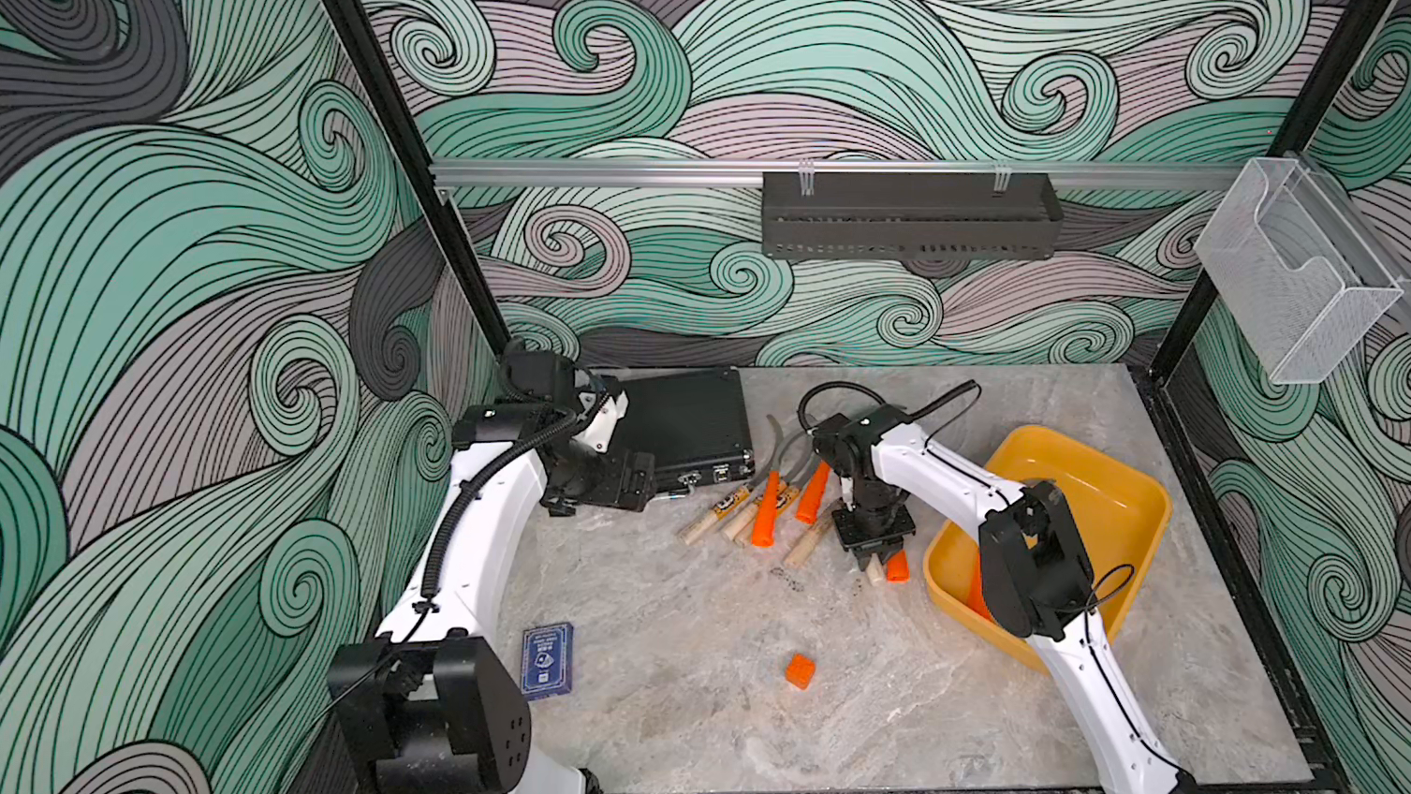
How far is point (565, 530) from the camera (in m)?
1.023
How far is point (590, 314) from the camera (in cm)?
118.3
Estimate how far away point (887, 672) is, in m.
0.884
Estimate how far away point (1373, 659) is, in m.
0.821
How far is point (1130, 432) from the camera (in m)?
1.153
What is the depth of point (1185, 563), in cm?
99.3
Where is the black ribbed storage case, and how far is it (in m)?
(674, 420), 1.232 m
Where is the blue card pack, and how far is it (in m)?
(546, 649), 0.882 m
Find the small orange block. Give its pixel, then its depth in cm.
(799, 669), 85.9 cm
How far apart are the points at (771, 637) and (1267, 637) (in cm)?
70.2
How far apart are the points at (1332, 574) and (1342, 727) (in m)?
0.190
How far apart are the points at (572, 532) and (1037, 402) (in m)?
0.803
